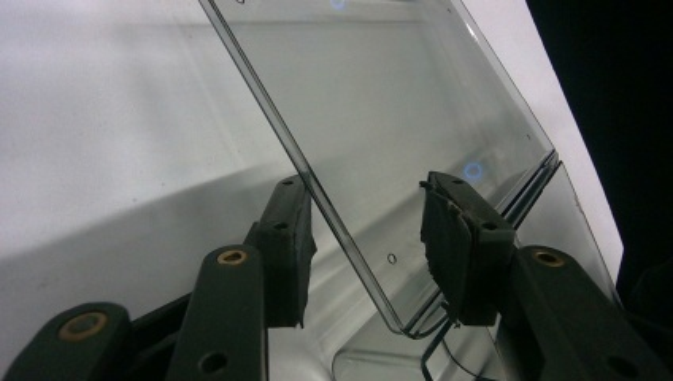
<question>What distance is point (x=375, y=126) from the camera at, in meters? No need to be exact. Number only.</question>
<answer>0.17</answer>
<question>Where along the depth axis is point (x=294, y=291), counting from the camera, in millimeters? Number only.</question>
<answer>71</answer>
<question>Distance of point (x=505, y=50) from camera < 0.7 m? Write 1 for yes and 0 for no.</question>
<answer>1</answer>
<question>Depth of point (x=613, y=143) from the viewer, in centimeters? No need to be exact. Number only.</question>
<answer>44</answer>
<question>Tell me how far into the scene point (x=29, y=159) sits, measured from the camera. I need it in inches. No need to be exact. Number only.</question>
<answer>3</answer>
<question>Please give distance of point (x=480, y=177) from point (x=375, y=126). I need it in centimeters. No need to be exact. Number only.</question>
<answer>9</answer>
